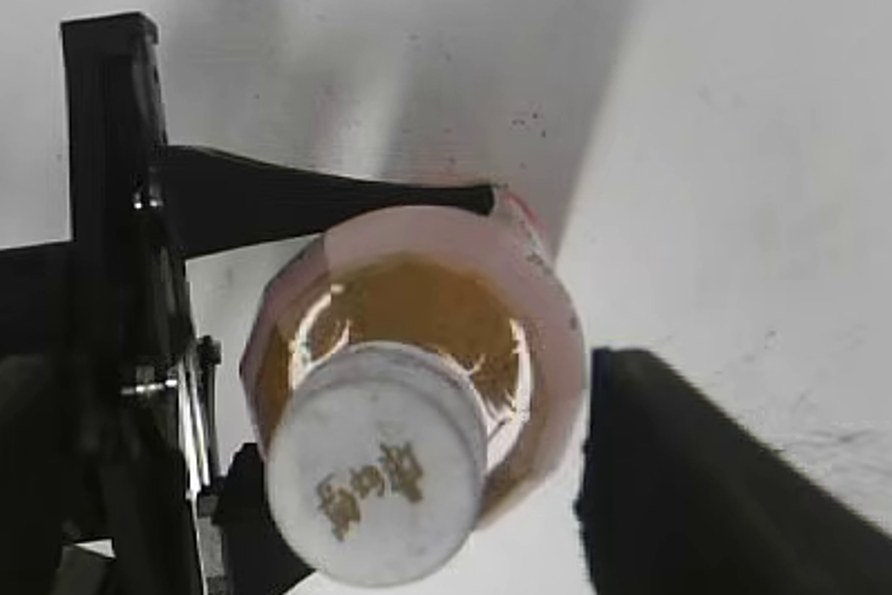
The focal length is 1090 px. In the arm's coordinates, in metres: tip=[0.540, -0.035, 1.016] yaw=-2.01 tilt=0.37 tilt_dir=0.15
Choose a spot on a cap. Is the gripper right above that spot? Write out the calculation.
Cap: pixel (374, 461)
Spot straight below the gripper: (369, 359)
Error right in the image ≈ 0.001 m
Error up in the image ≈ -0.013 m
Image right, in the arm's axes = (cos(yaw), sin(yaw)) = (cos(-2.01), sin(-2.01)) = (-0.425, -0.905)
Image up, in the arm's axes = (-sin(yaw), cos(yaw)) = (0.905, -0.425)
Move = error right · image right + error up · image up = 0.001 · (-0.425, -0.905) + (-0.013) · (0.905, -0.425) = (-0.012, 0.005) m
Target = tip + move = (0.540, -0.035) + (-0.012, 0.005) = (0.528, -0.030) m
Length of the move = √((-0.012)² + 0.005²) = 0.013 m
Lined up (within 0.02 m)? 0.013 < 0.02, so yes
